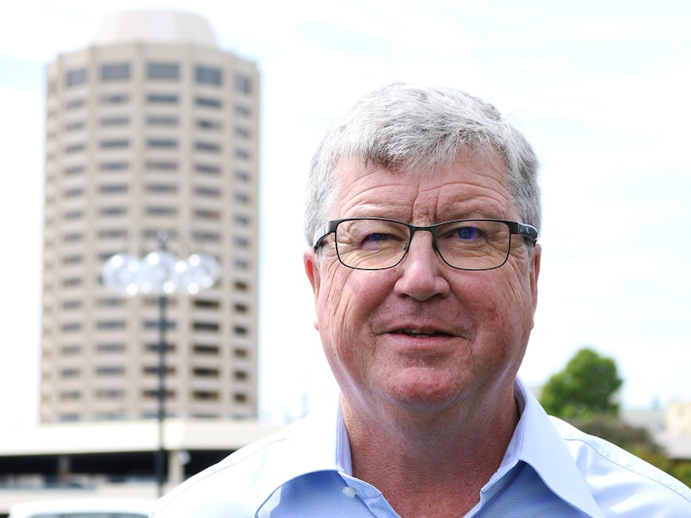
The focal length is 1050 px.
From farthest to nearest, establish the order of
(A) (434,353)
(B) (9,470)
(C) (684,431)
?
(C) (684,431) → (B) (9,470) → (A) (434,353)

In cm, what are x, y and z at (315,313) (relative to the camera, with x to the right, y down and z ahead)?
(-6, 11, 208)

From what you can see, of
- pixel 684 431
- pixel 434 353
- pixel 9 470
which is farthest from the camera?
pixel 684 431

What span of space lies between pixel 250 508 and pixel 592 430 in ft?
173

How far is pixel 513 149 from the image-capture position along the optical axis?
198 cm

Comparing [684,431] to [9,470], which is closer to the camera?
[9,470]

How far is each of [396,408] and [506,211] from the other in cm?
42

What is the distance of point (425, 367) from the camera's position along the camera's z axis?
6.07 feet

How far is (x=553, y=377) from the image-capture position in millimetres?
65562

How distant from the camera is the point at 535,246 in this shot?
2.07 meters

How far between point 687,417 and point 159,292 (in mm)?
70708

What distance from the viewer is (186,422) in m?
56.8

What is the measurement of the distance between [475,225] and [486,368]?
0.85 feet

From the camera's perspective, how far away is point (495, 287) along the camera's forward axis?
189 centimetres

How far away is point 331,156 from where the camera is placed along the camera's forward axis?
2.03 metres

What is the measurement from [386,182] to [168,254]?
1390 cm

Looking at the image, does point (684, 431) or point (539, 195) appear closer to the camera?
point (539, 195)

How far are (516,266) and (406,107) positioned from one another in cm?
36

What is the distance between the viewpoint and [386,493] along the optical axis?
2.04m

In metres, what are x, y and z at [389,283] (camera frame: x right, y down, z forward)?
(0.08, 0.04, 1.88)

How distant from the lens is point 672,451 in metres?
62.1

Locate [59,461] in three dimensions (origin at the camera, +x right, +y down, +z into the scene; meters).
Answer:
(-16.84, 11.95, 61.95)

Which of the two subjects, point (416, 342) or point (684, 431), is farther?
point (684, 431)
